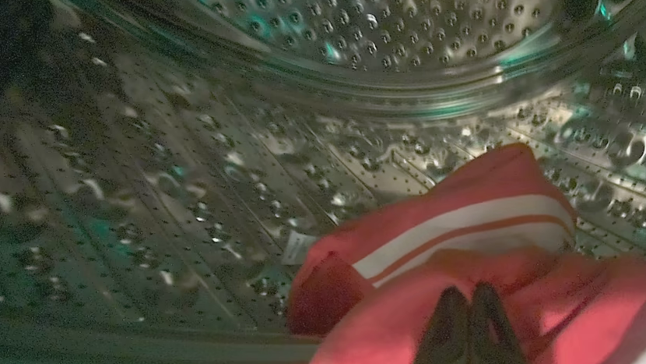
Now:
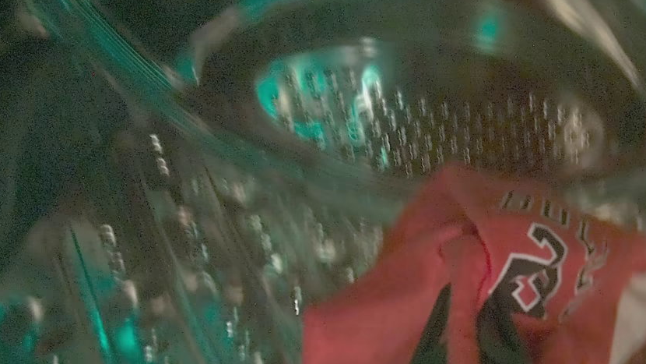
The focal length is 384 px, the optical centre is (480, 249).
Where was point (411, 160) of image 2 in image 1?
[364, 40]
